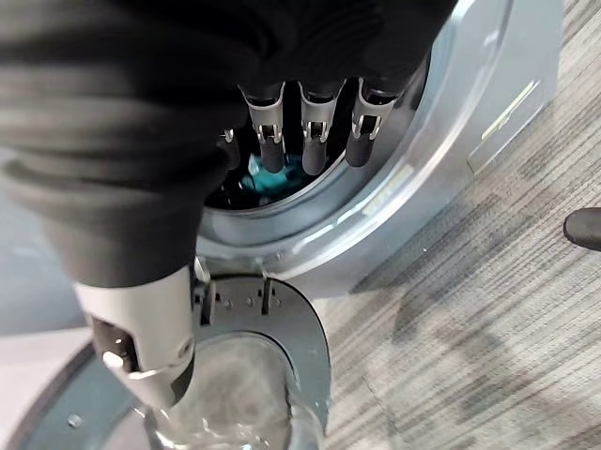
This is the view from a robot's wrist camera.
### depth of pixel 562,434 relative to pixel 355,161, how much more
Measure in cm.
28.1 centimetres

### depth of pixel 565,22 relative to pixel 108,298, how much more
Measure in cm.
39.8 centimetres

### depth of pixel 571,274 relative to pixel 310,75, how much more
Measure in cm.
38.5 centimetres

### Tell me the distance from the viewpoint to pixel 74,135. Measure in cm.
4.9 centimetres

